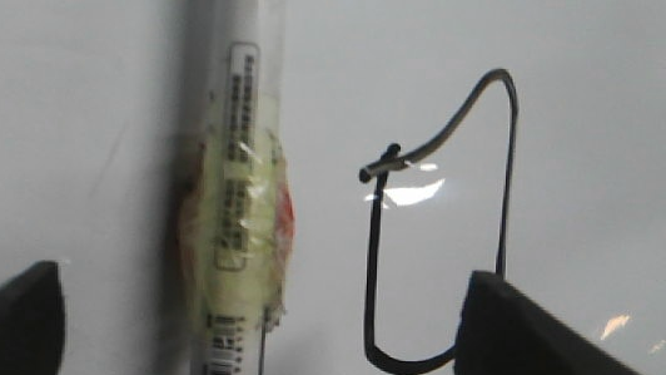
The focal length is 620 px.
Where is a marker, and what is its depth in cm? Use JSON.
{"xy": [235, 237], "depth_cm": 11.7}
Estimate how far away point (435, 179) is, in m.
0.18
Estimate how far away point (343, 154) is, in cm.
16.0
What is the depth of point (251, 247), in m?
0.12
